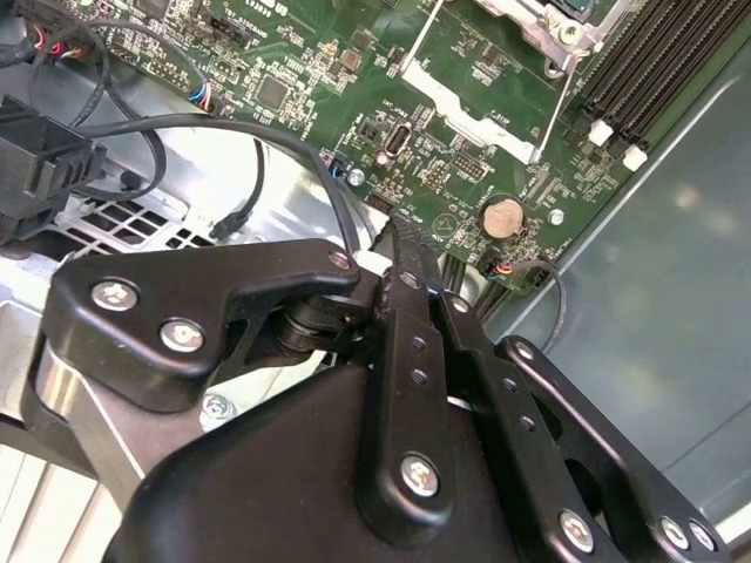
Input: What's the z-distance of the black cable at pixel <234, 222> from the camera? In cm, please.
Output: 24.2cm.
